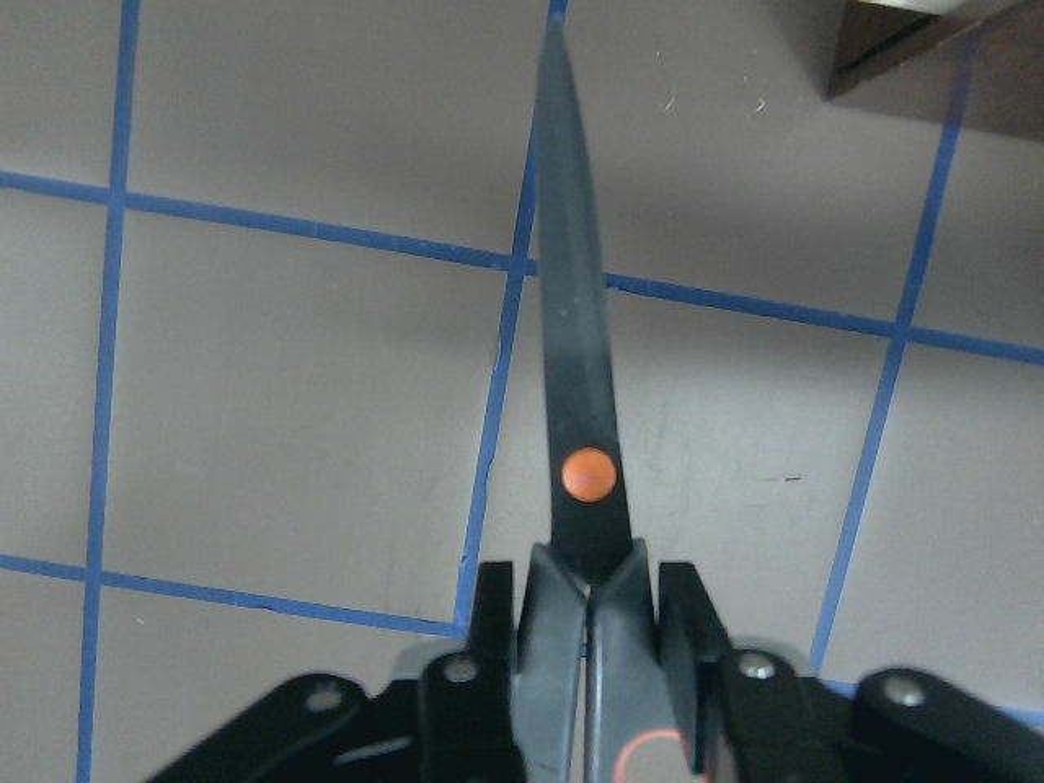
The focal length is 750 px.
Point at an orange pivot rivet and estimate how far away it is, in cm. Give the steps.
Location: (589, 472)
Endpoints: (570, 455), (608, 493)
Span in the image = √((608 - 570)² + (493 - 455)²) = 54 px
Physical span ≈ 1.0 cm
Depth = focal length · physical span / span in the image = 750 · 1.0 / 54 = 13.9 cm
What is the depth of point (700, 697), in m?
0.122
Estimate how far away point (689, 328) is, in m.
0.459
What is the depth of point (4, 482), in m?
0.472
